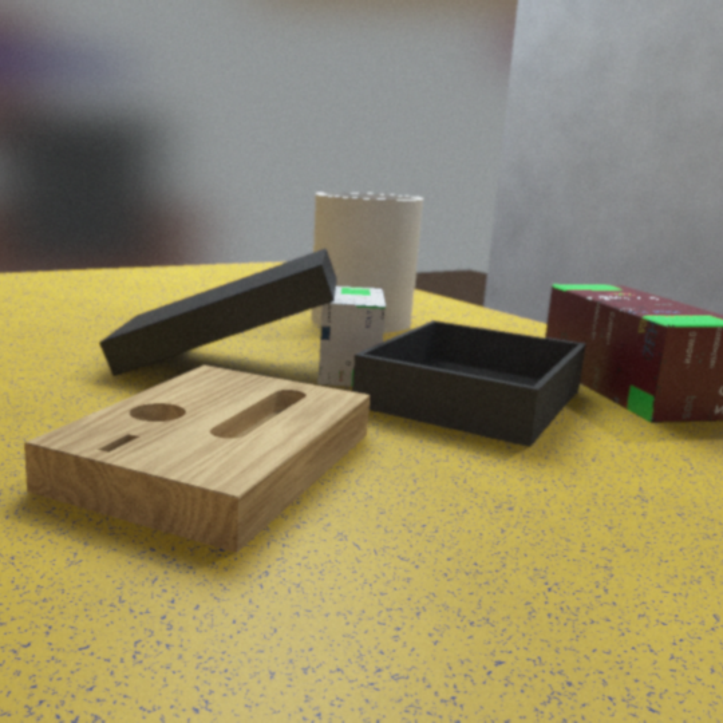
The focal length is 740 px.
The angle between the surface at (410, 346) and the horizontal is 90 degrees.
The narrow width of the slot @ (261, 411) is 0.015 m.
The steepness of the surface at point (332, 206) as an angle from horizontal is 90 degrees.
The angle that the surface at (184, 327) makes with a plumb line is 0 degrees.
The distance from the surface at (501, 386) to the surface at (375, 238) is 0.209 m.
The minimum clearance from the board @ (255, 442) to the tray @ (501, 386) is 0.031 m.
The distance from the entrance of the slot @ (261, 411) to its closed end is 0.009 m.
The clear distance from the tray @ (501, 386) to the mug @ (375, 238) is 0.078 m.
